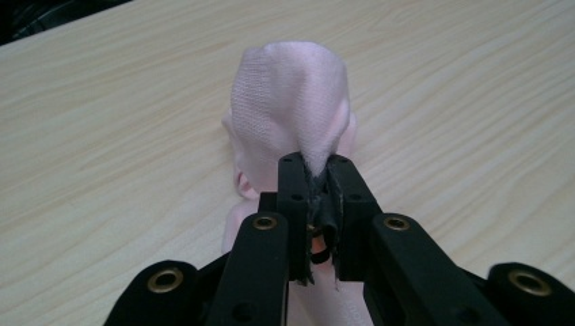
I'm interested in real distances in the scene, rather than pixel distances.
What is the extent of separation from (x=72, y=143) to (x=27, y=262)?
0.084m

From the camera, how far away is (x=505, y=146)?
19.2 cm

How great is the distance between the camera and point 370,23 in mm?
258

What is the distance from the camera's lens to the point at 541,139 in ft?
0.633

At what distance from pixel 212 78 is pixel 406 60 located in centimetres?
15.6

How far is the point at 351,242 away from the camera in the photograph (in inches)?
3.09

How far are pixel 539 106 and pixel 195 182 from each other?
24.3 cm

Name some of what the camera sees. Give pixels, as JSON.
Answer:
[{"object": "pink cloth", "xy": [292, 116]}]

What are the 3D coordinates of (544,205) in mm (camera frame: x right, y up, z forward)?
(151, -25, 171)

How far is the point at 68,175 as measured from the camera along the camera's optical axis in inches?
7.82

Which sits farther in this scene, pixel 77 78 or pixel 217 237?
pixel 77 78

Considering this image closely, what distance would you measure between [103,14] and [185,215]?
0.241 meters

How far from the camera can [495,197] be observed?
17.5 centimetres

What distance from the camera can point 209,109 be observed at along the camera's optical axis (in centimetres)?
22.0

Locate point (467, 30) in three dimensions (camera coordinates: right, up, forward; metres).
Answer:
(0.152, 0.112, 0.247)

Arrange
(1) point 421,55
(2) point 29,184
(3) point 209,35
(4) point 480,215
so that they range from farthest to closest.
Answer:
(3) point 209,35 > (1) point 421,55 > (2) point 29,184 > (4) point 480,215

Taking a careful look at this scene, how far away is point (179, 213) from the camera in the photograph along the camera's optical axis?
0.181m

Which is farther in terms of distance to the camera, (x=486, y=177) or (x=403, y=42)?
(x=403, y=42)
